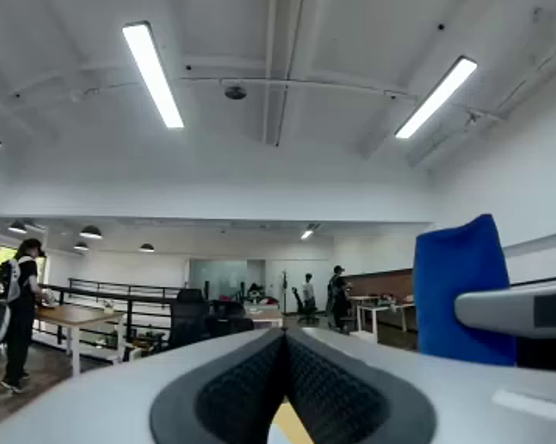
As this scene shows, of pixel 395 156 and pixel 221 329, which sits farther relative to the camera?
pixel 395 156

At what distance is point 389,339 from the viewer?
13.960 feet

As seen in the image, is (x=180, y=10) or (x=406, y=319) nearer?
(x=180, y=10)

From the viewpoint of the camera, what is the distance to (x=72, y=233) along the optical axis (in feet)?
17.09

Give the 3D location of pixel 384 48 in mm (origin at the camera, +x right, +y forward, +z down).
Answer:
(1132, 2017, -1854)

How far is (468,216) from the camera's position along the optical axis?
3.07 meters

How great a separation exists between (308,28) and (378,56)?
899 mm

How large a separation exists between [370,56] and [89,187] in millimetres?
4370

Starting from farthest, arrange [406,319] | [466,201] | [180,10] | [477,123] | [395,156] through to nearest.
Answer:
[406,319] → [395,156] → [466,201] → [477,123] → [180,10]

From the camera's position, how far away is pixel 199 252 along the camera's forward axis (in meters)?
5.56

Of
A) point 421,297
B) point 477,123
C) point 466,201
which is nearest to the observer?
point 421,297

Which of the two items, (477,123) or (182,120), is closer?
(182,120)

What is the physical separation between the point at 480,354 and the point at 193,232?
5967 mm

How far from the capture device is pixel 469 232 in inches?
5.78

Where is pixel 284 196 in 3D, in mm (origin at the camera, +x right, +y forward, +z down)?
(103, 3476, -384)

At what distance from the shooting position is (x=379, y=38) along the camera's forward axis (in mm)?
1906

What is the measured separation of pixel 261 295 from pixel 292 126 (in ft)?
12.82

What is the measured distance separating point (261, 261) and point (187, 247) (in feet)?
6.11

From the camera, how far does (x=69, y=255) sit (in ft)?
17.40

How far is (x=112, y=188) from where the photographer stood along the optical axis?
3.22 metres

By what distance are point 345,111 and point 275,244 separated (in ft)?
11.76

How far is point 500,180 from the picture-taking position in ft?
8.14

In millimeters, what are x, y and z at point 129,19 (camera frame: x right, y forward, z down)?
(-1555, 1715, -2078)
